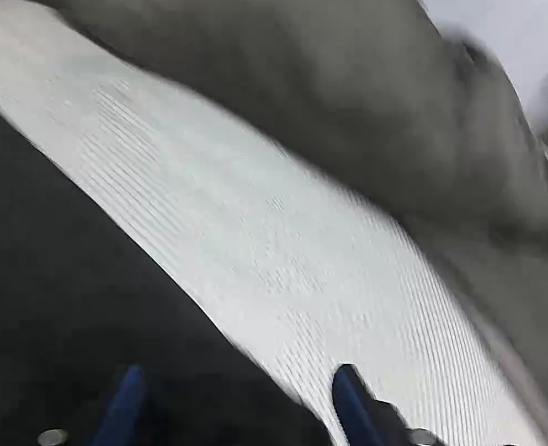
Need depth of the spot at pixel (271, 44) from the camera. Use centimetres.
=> 34.5 cm
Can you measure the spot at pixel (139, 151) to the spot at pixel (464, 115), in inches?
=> 14.3 in
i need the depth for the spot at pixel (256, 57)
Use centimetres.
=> 35.4 cm
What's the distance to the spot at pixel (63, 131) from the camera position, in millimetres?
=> 308 mm
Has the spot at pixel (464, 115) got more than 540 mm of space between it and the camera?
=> no
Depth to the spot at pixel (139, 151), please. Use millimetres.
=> 326 mm
